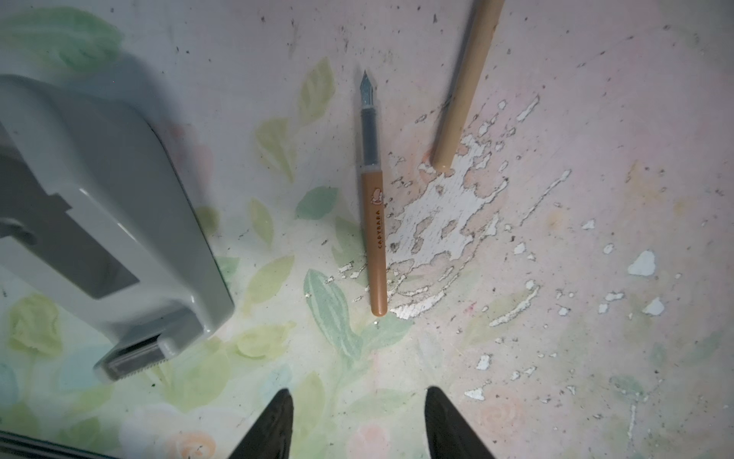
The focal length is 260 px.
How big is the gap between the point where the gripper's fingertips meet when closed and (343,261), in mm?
77

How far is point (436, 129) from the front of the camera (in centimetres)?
14.6

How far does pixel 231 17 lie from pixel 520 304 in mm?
228

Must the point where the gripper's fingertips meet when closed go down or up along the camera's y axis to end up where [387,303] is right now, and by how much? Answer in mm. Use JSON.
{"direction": "up", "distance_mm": 21}

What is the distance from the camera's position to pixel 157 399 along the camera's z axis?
0.164 meters

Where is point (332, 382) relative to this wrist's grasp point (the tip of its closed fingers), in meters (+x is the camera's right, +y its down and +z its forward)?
(-0.016, 0.031, 0.079)

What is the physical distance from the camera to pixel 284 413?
0.083 metres

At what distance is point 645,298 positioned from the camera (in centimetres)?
18.2

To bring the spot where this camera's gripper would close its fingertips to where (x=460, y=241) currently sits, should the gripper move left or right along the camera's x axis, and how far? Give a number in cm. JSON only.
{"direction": "right", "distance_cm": 6.5}

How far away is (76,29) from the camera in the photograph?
12.2 centimetres

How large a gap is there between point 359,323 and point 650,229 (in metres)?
0.203

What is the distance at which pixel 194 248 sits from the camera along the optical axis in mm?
136

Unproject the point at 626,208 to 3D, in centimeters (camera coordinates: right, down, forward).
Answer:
(17.4, -2.6, 16.6)

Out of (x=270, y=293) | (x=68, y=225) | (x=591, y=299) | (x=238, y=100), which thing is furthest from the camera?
(x=591, y=299)

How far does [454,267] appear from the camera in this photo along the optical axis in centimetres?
16.4

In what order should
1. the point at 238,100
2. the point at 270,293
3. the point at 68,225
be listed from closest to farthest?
the point at 68,225 → the point at 238,100 → the point at 270,293

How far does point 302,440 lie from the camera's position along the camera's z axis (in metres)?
0.180

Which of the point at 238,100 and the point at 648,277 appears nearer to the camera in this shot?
the point at 238,100

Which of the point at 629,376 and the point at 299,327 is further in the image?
the point at 629,376

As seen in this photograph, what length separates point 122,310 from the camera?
0.123 m

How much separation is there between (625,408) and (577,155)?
192 mm

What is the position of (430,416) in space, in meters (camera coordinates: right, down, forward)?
(0.024, 0.051, 0.085)

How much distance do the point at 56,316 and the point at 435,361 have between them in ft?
0.761

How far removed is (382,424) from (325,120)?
190 millimetres

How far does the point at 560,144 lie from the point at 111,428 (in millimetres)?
327

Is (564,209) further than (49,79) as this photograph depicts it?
Yes

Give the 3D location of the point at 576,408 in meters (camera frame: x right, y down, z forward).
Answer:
(0.170, 0.113, 0.198)
